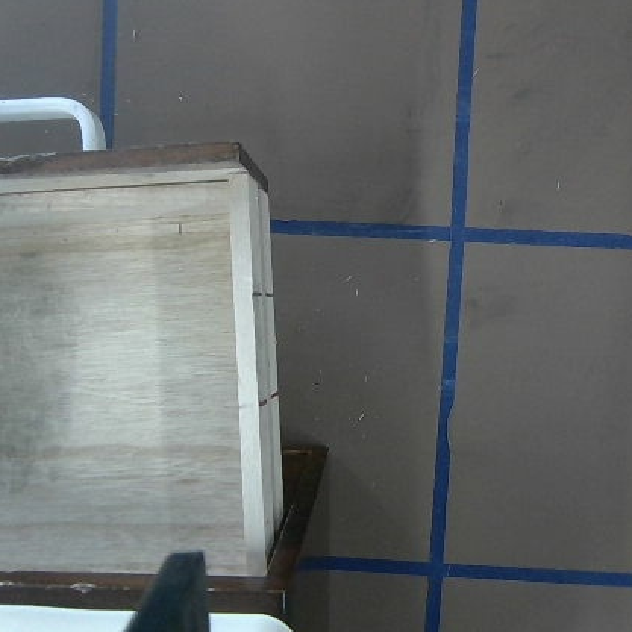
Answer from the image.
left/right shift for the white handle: left 173 mm
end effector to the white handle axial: 194 mm
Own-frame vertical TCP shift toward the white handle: up
